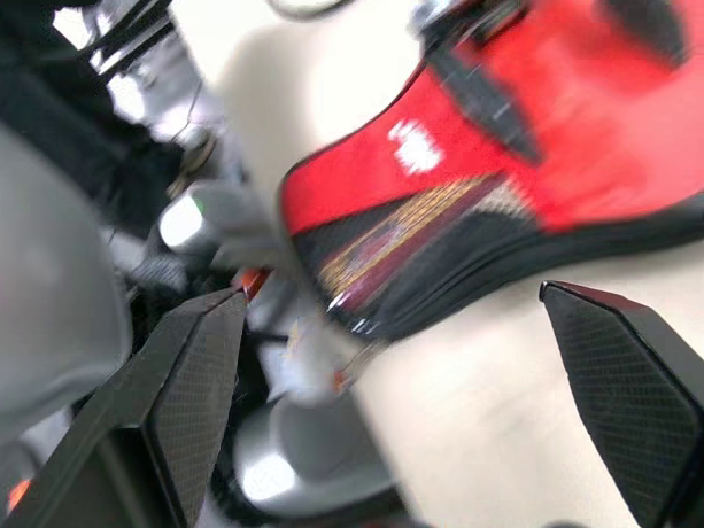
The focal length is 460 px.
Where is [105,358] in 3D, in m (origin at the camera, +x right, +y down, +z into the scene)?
(-0.137, 0.053, 0.248)

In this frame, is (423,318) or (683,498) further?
(423,318)

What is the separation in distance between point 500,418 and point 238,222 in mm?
387

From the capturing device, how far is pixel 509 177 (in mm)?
204

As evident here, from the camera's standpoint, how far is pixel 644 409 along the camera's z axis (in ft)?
0.227

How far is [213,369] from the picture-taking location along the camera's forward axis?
0.264 feet

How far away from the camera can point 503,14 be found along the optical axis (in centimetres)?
21.0

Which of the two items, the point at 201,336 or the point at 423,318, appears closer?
the point at 201,336

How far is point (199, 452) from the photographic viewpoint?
73mm

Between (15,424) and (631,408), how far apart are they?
10.10 inches

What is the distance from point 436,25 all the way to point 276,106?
131 millimetres

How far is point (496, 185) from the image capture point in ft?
0.672

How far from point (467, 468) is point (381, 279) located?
9.3 cm

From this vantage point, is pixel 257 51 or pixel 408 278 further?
pixel 257 51

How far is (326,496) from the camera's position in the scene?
36.2cm

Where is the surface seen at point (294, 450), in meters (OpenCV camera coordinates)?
(-0.047, 0.151, 0.366)

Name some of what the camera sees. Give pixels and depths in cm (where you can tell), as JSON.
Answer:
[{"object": "red case", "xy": [582, 142]}, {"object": "pale counter", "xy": [490, 388], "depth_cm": 20.7}]

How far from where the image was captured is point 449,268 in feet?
0.672
